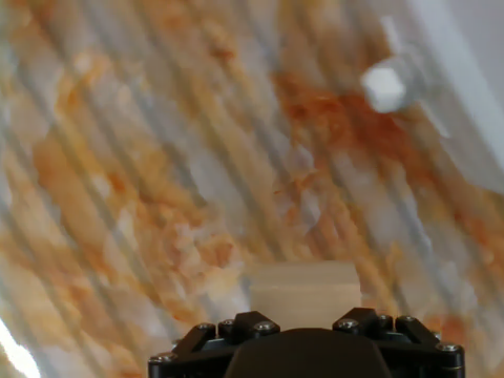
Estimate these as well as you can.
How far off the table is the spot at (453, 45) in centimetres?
18.7
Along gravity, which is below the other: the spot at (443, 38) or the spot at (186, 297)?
spot at (186, 297)
